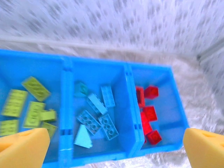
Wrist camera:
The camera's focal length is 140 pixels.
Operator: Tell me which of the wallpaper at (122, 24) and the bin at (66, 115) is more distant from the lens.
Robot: the wallpaper
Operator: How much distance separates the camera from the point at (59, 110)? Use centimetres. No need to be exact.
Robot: 36 centimetres
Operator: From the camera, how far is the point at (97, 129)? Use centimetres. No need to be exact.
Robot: 36 centimetres
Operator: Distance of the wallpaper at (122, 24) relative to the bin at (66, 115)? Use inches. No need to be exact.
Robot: 14 inches
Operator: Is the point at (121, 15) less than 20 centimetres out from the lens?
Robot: no
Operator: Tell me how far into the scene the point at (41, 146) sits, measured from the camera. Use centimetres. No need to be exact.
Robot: 9 centimetres
